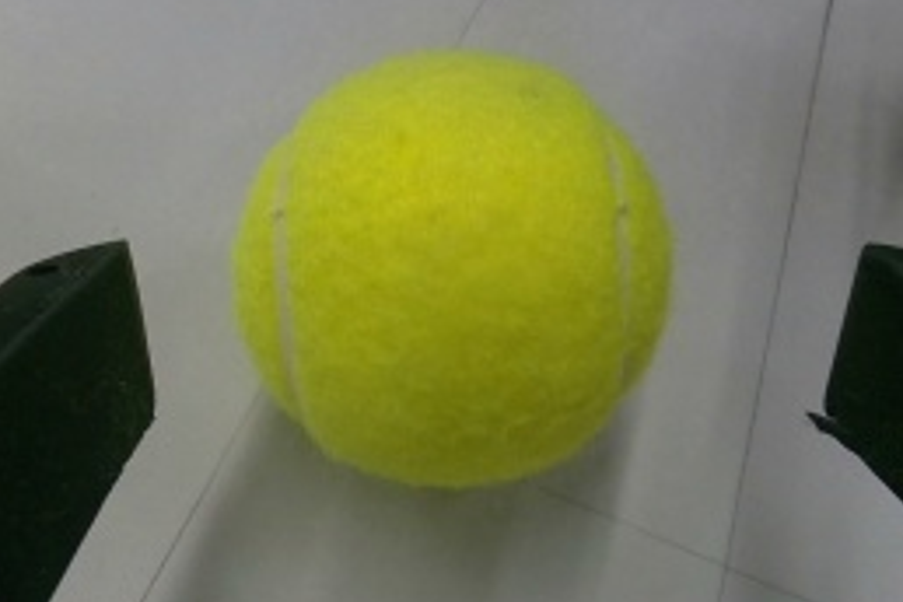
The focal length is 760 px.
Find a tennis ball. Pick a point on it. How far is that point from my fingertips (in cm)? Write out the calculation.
Where the fingertips would meet: at (473, 310), depth ≈ 10.8 cm
Tennis ball: at (453, 243), depth ≈ 8.9 cm
Ahead = object depth − fingertip depth = 8.9 − 10.8 = -1.9 cm
Right of the fingertips ≈ -0.3 cm
Down from the fingertips ≈ -0.7 cm
Straight-line distance = √(ahead² + right² + down²) = √((-1.9)² + (-0.3)² + (-0.7)²) = 2.0 cm
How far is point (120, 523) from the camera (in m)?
0.127
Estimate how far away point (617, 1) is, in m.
0.217
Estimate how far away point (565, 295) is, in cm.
9.3
